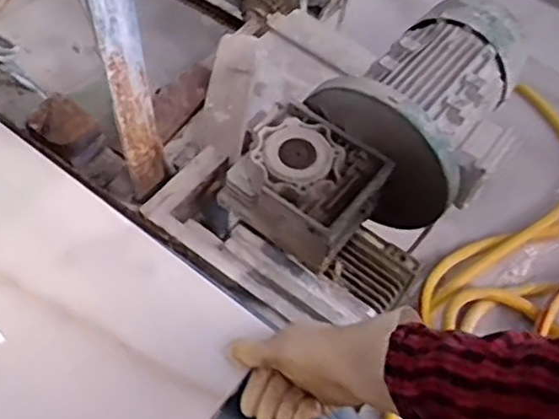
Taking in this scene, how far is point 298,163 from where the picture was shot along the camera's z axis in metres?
0.680

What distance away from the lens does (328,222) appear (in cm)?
66.4

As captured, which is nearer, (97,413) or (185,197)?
(97,413)

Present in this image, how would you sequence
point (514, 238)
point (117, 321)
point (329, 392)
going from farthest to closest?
point (514, 238) > point (117, 321) > point (329, 392)

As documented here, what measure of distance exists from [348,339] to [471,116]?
0.323 meters

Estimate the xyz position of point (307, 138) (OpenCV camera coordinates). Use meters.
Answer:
(0.029, -0.075, 0.695)

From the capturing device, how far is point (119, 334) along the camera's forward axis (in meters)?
0.636

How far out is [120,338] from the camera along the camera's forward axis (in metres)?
0.634

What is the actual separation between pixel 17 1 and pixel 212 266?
1386 millimetres

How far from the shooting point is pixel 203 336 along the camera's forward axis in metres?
0.638

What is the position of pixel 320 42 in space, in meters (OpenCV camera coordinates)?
(0.079, -0.324, 1.275)

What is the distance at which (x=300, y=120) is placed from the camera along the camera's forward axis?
710 mm

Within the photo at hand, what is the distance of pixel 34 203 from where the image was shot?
0.702 metres

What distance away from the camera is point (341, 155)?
0.689m

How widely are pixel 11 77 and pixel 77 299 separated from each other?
1.624 feet

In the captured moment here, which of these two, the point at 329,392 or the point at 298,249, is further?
the point at 298,249

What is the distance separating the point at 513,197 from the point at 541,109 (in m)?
0.312

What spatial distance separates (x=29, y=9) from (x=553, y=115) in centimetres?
148.8

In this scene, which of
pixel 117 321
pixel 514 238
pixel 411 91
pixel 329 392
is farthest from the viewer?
pixel 514 238

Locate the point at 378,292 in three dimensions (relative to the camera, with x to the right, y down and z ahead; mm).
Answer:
(115, 97, 773)

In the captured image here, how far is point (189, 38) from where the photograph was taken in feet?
6.456

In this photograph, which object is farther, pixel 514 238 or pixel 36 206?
pixel 514 238

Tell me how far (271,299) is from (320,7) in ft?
3.612
